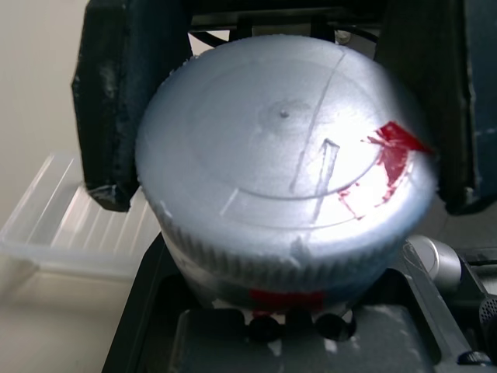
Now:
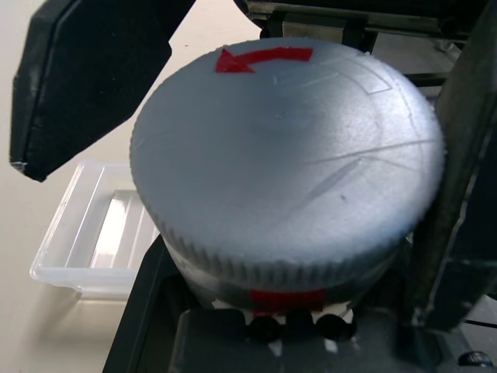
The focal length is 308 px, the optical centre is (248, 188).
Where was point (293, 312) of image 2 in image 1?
on the gripper
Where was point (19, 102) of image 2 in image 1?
moved
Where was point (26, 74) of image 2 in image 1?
moved
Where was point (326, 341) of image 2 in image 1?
on the gripper
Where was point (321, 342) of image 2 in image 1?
on the gripper
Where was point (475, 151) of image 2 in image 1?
on the gripper
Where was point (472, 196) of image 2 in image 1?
on the gripper
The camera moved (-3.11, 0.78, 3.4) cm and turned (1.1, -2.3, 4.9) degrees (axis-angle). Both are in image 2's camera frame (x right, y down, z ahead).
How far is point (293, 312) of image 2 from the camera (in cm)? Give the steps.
Same point in image 1: it moves with the camera, so can't triangulate
Depth ≈ 6.1 cm
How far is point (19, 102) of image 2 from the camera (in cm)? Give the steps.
Same point in image 1: it moved, so can't triangulate
Depth ≈ 6.4 cm
